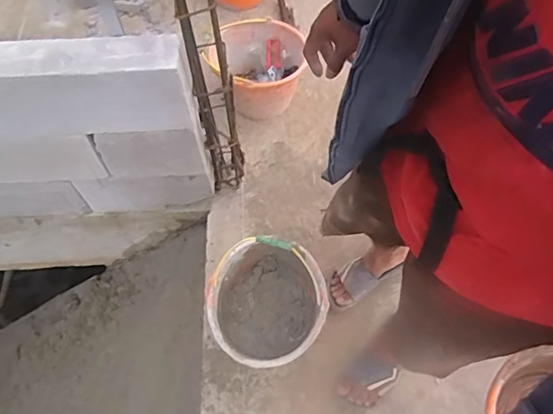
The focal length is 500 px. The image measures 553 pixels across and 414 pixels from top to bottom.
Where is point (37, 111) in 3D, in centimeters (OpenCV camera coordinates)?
(-53.3, -21.4, 112.7)

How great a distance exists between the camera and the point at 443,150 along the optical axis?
0.464 metres

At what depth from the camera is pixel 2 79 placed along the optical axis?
3.392 feet

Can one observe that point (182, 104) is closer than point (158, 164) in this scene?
Yes

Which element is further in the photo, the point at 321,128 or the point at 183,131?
the point at 321,128

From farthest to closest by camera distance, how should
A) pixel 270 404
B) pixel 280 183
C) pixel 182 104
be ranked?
pixel 280 183
pixel 270 404
pixel 182 104

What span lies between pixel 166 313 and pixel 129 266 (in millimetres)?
325

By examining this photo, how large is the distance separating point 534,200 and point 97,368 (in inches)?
73.12

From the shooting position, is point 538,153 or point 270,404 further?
point 270,404

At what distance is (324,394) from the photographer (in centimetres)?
131.3

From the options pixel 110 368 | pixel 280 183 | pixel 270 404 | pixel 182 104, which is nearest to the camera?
pixel 182 104

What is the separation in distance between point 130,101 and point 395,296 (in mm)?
880

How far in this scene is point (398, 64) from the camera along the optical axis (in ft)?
1.371

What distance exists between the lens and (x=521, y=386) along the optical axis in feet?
3.426

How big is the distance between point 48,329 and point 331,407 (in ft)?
5.146

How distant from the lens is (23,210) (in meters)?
1.547

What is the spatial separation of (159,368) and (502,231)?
1.428m

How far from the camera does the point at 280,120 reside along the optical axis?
1.750 meters

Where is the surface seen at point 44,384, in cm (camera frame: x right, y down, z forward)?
(-99.4, 76.3, 215.0)

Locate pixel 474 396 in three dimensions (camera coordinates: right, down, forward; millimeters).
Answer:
(524, 504, 1331)

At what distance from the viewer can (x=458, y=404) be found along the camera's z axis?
4.311 ft

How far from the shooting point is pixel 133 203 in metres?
1.513

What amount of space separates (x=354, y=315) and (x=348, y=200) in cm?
62.7
